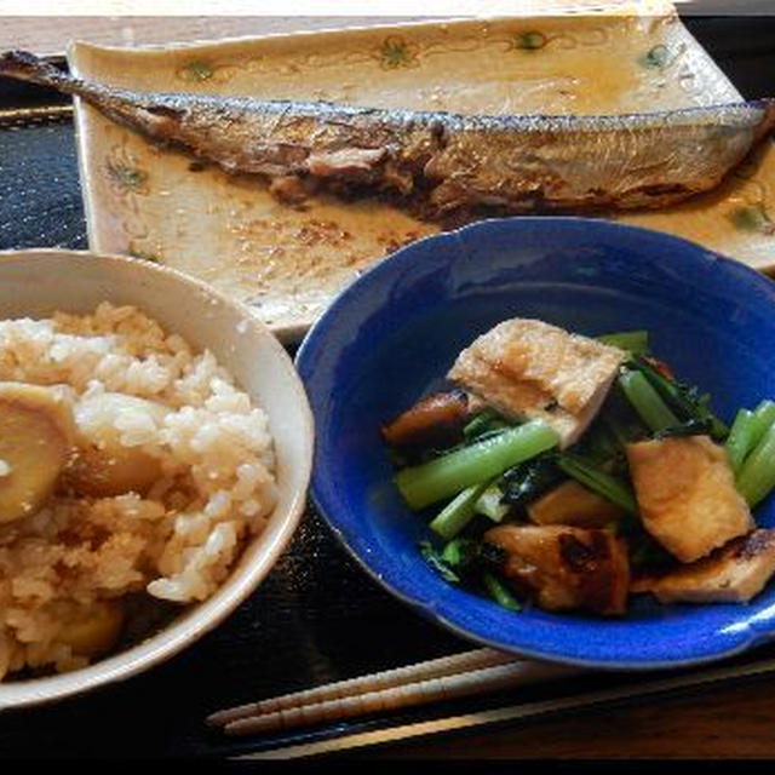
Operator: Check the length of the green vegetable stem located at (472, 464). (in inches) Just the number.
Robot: 2.0
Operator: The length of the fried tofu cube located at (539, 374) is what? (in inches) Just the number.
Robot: 1.9
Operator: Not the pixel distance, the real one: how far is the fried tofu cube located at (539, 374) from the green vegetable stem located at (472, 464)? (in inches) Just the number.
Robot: 1.4
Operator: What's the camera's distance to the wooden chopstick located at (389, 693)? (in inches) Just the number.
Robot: 19.3
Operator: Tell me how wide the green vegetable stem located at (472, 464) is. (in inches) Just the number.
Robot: 0.5
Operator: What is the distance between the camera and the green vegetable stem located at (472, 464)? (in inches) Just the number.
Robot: 20.6
